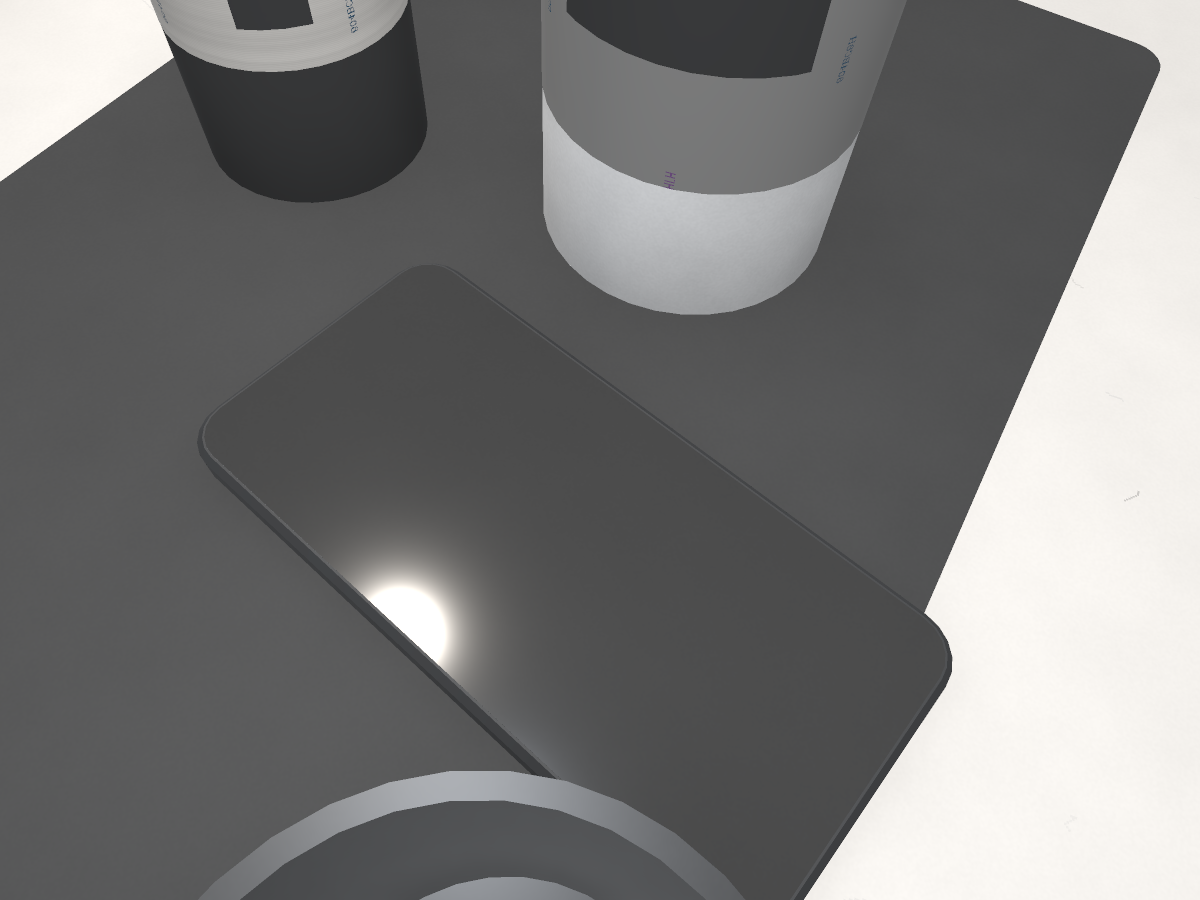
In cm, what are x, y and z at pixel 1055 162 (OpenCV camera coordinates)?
(13.2, -8.3, 26.3)

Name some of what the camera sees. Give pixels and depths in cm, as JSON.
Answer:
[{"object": "phone", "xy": [584, 576], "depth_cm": 18.1}]

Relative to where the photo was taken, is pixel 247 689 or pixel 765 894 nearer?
pixel 765 894

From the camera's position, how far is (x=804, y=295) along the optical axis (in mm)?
233

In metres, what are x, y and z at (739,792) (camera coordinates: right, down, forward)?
(0.025, 0.061, 0.161)

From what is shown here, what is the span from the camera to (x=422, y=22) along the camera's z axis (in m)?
0.283

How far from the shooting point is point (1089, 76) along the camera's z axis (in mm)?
284

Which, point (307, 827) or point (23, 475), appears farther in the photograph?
point (23, 475)

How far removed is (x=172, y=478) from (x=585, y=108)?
0.119 metres

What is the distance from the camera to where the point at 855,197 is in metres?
0.252

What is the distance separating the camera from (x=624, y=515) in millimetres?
188

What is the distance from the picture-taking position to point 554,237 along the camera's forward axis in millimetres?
235

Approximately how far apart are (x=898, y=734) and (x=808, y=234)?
11.7cm

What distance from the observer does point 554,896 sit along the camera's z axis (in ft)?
0.509

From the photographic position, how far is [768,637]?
0.578 ft

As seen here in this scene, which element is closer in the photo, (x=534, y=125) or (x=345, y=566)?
(x=345, y=566)

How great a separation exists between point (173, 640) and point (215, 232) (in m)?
0.110

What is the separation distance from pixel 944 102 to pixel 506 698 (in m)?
0.221
